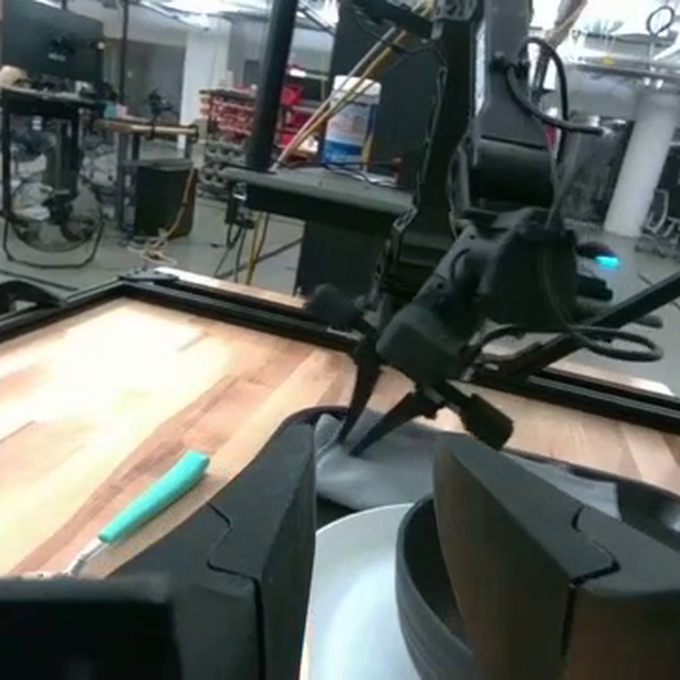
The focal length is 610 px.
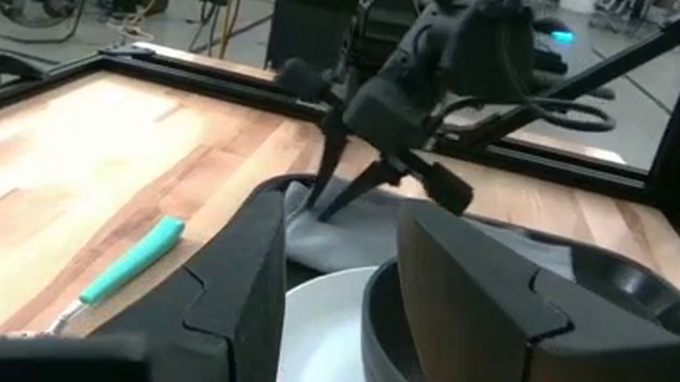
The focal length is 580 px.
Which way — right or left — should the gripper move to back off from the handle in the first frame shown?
right
